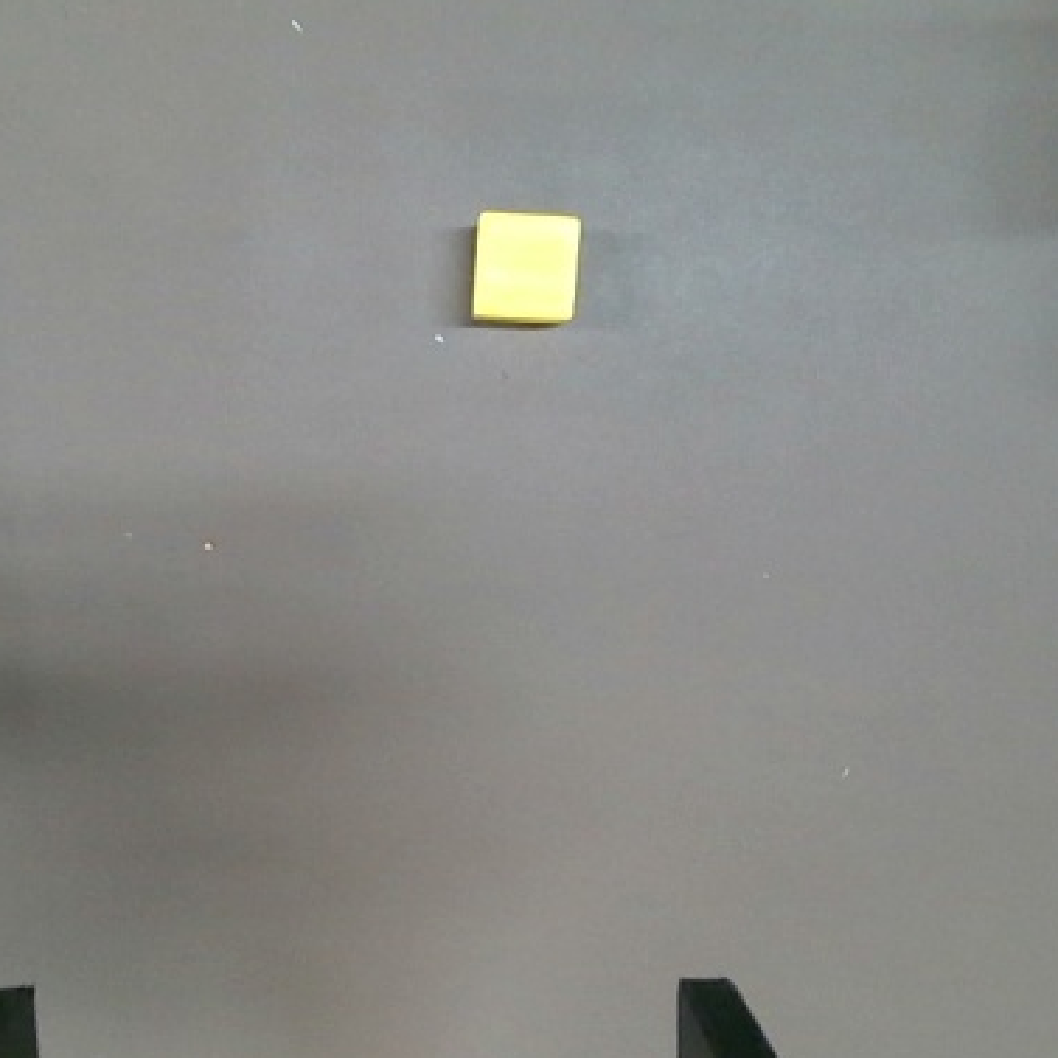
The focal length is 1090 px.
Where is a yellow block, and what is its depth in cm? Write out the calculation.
Pixel: (529, 268)
Edges: (521, 325), (528, 211)
Span in pixels = √((528 − 521)² + (325 − 211)²) = 114 px
True span ≈ 5.4 cm
Depth = focal length × true span ÷ span in pixels = 1090 × 5.4 ÷ 114 = 51.6 cm
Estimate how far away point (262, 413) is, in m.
0.59
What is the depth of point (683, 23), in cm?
54.7
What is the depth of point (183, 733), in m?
0.63
